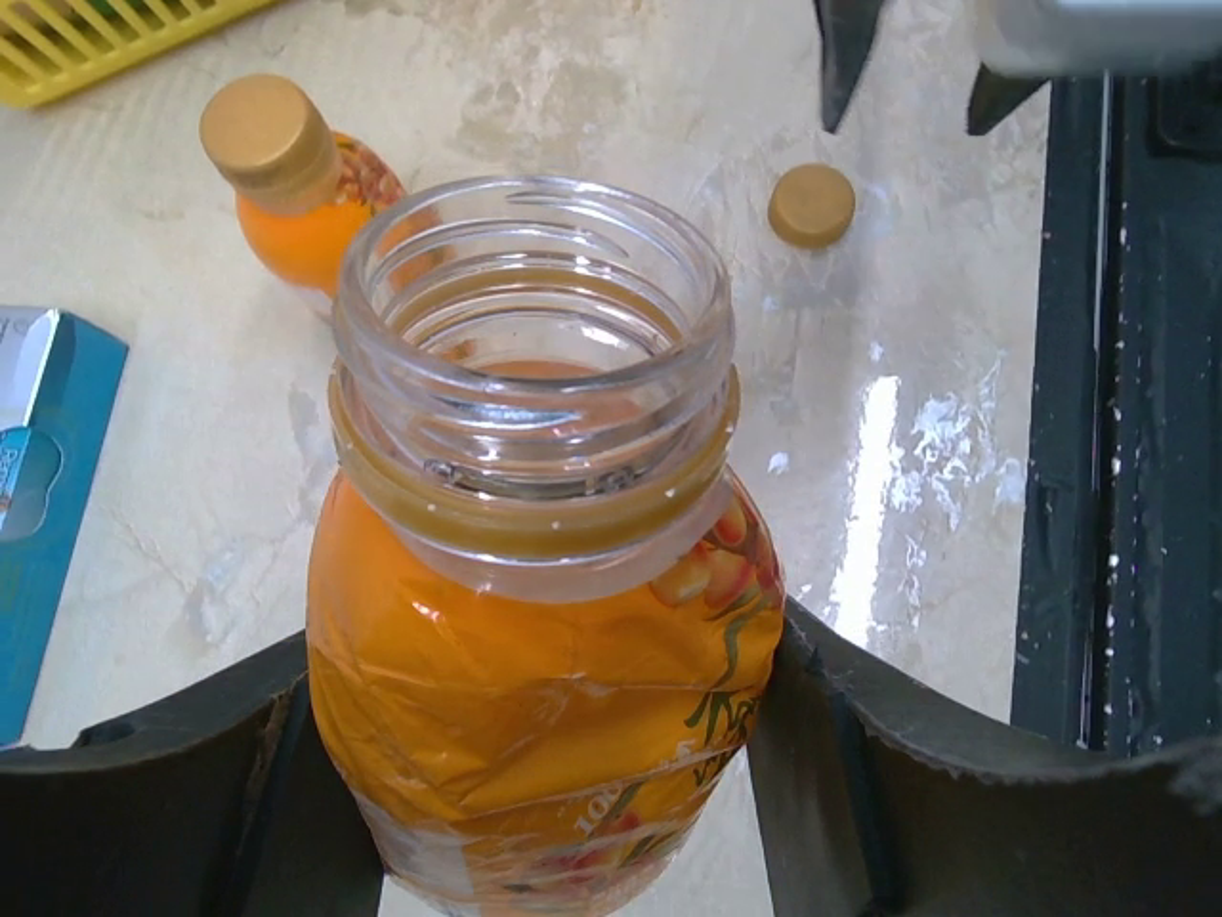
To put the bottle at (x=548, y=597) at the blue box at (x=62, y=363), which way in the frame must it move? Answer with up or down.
up
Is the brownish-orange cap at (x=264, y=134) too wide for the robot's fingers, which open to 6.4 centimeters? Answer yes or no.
no
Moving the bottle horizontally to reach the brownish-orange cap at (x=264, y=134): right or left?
left
